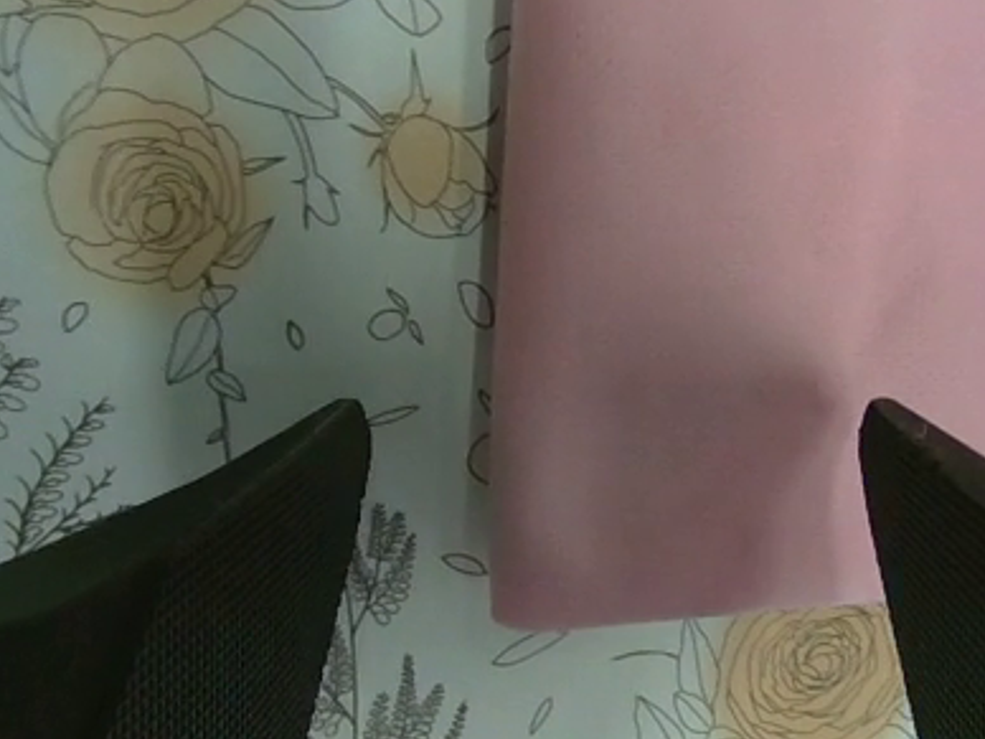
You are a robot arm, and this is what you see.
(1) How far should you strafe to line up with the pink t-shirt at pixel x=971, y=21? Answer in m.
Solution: 0.056 m to the right, roughly.
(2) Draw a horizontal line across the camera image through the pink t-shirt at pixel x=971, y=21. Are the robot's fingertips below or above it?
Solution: The robot's fingertips appear below the pink t-shirt at pixel x=971, y=21 in the camera image.
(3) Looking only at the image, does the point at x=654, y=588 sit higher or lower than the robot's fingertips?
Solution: The point at x=654, y=588 is lower in the image.
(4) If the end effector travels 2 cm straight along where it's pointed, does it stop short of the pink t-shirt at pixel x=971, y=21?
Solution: yes
